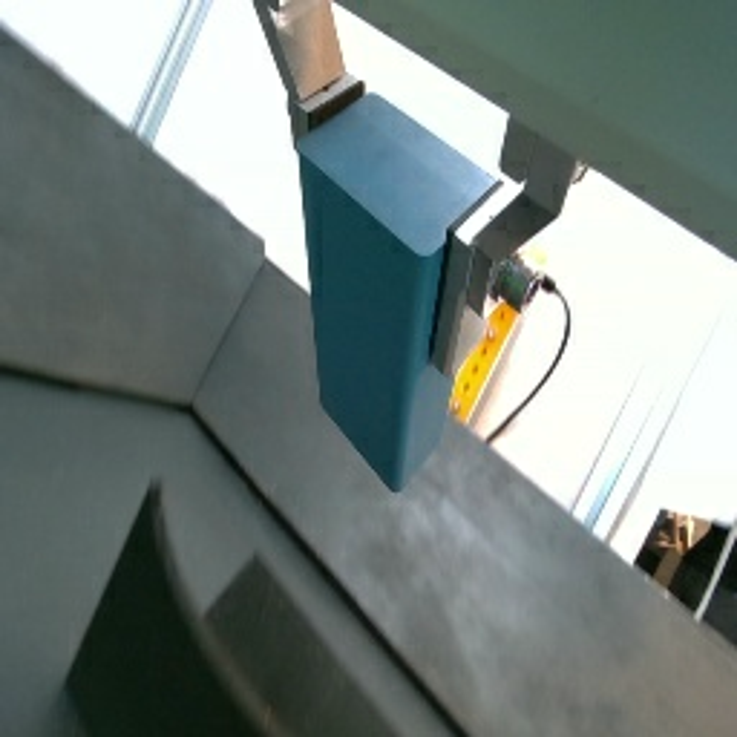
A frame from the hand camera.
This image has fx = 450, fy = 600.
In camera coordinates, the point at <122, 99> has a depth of 91.5 cm.
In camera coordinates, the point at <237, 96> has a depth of 83.8 cm.
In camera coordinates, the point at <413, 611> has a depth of 37.3 cm.
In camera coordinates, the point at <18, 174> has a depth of 34.4 cm.
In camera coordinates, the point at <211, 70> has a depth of 87.0 cm.
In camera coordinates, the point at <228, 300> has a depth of 55.1 cm.
